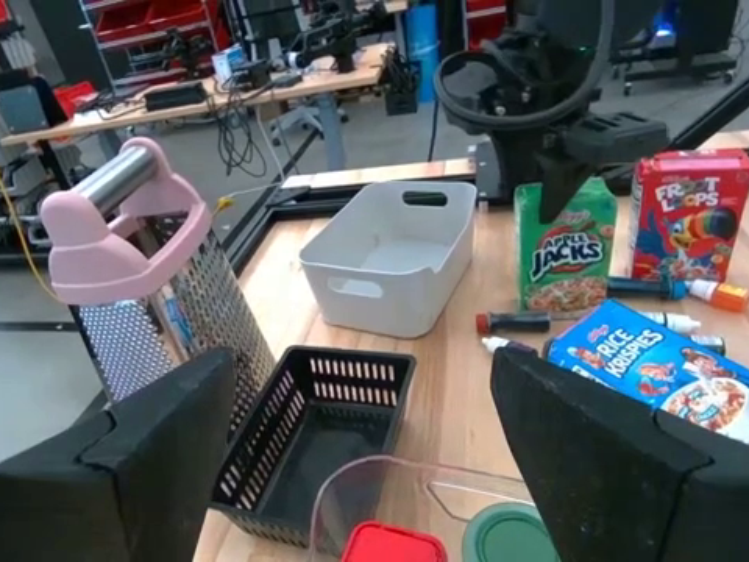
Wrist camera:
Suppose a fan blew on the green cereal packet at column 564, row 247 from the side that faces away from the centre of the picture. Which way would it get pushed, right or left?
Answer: left
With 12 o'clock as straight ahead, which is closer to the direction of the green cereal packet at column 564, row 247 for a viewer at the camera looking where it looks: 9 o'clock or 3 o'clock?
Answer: 3 o'clock
